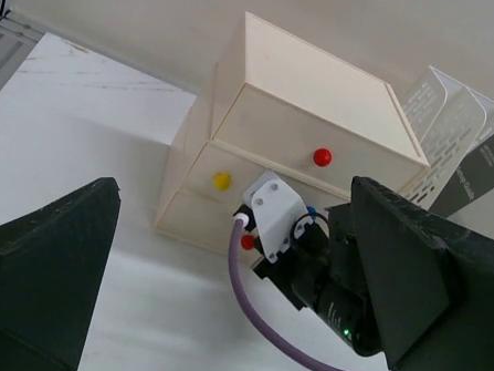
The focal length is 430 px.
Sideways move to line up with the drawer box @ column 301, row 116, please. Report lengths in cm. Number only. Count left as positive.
-5.8
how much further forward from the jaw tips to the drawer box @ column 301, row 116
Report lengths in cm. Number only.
20.0
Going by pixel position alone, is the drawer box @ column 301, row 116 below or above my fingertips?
above
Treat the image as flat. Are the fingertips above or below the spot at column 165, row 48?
below
